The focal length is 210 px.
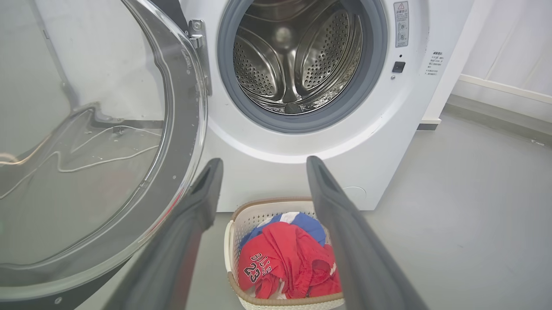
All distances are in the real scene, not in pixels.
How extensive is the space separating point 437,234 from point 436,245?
46mm

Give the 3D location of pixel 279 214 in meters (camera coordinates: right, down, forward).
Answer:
(0.016, 0.178, 0.573)

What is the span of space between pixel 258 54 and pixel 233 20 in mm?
398

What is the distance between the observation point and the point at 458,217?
0.728 metres

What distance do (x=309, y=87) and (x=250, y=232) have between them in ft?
1.923

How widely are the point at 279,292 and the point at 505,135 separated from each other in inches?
65.23

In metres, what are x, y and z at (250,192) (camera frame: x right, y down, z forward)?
(-0.068, 0.125, 0.612)

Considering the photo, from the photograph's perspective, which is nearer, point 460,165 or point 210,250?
point 210,250

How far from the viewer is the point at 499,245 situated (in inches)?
24.97

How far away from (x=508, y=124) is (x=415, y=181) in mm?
1117

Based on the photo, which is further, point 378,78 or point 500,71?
point 500,71

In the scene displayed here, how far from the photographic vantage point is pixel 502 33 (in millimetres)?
1301

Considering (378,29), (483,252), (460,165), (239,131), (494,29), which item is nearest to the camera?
(378,29)

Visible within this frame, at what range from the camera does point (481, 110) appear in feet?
4.864

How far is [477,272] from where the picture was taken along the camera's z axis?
566mm

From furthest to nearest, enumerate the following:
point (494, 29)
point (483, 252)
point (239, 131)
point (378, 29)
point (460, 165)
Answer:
point (494, 29) → point (460, 165) → point (483, 252) → point (239, 131) → point (378, 29)

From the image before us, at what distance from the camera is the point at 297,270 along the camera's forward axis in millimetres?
460

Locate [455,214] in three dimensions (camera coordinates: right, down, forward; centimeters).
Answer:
(65.9, 23.6, 74.0)

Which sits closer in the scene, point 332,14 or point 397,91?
point 397,91

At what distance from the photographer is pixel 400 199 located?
0.788m

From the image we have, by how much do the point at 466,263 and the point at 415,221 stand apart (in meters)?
0.170

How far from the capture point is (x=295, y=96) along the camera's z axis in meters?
0.869

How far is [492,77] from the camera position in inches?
56.67
